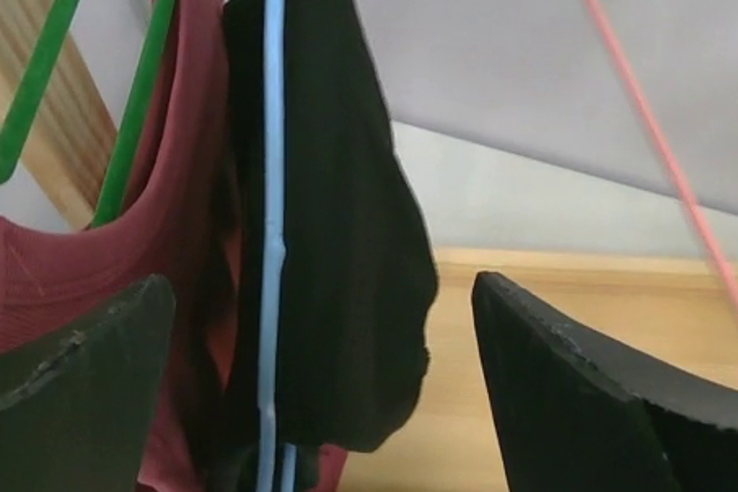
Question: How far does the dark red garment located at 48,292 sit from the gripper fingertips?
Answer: 0.076 m

